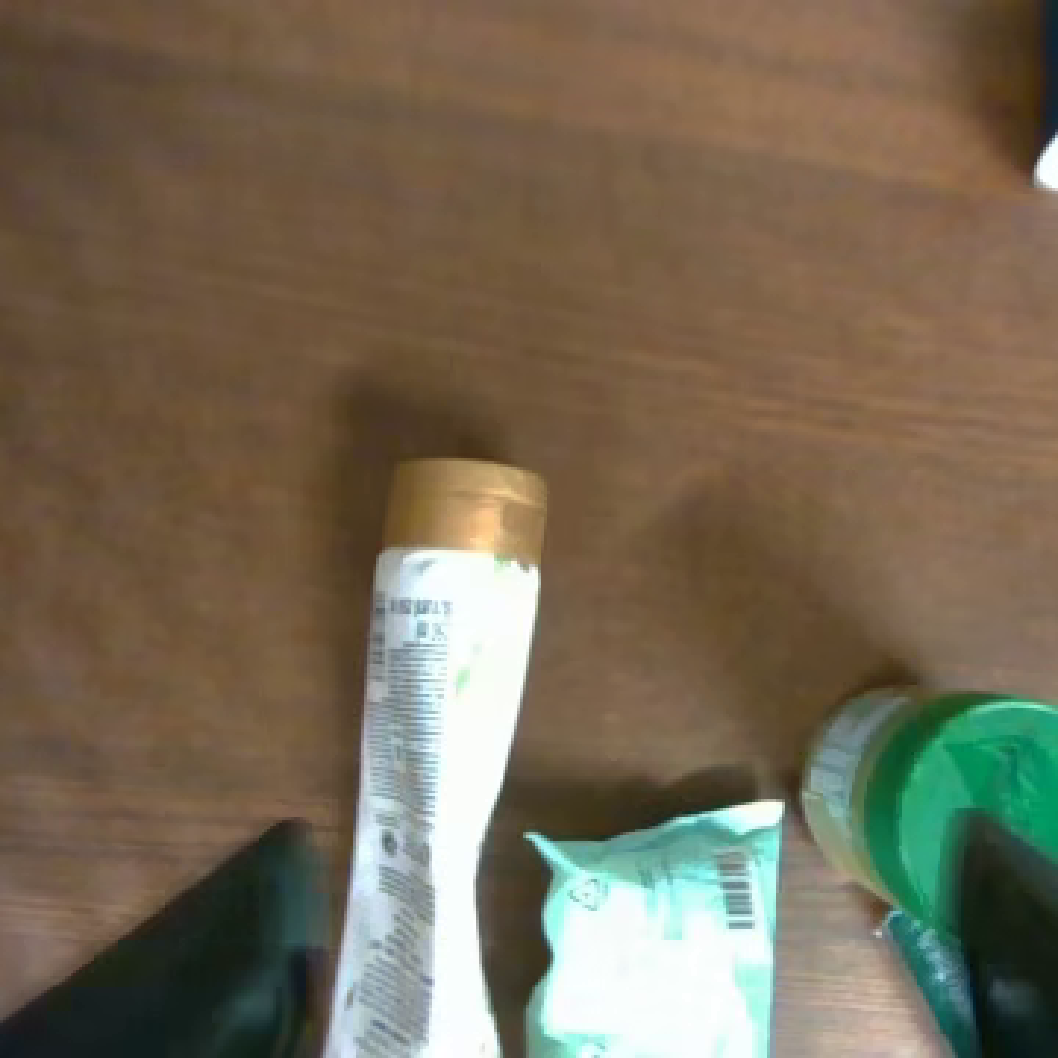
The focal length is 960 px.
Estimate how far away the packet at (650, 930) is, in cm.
28.5
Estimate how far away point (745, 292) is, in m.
0.344
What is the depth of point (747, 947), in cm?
28.0
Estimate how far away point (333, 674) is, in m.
0.308
